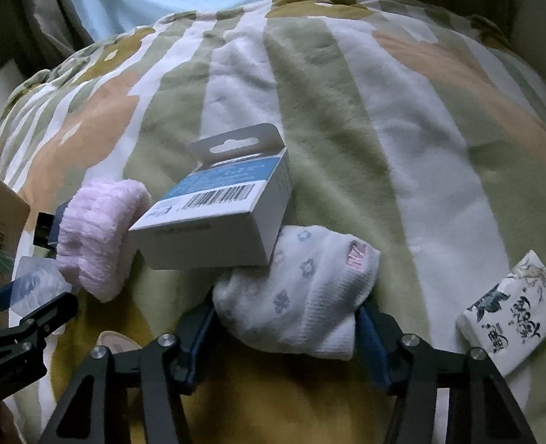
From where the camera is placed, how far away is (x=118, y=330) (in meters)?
0.124

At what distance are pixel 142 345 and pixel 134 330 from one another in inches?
0.43

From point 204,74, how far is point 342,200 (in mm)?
209

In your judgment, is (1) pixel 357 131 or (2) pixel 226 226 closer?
(2) pixel 226 226

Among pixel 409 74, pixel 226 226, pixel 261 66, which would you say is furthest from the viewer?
pixel 261 66

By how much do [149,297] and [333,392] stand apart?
11.9cm

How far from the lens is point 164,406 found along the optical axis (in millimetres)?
48

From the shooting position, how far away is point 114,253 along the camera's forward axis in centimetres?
12.3

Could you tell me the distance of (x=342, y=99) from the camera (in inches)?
6.98

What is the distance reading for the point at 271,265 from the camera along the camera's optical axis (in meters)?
0.102

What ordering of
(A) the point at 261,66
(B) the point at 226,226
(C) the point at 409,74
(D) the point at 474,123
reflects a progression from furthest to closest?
(A) the point at 261,66
(C) the point at 409,74
(D) the point at 474,123
(B) the point at 226,226

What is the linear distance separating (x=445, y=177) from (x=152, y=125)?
261mm

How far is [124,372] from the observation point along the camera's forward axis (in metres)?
0.064

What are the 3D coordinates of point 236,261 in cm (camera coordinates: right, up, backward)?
(-1.5, -1.6, -10.0)

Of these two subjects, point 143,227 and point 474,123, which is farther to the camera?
point 474,123

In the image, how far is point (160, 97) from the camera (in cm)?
23.5

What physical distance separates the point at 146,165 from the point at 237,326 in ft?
0.533

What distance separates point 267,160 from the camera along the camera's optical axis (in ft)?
0.445

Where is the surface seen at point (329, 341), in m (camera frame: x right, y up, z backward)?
(0.023, -0.050, -0.092)

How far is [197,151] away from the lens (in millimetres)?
161

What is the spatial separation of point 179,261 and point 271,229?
0.044 meters

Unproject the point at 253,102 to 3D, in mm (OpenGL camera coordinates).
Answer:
(-19, 107, -202)

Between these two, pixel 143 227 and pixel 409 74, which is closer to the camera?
pixel 143 227
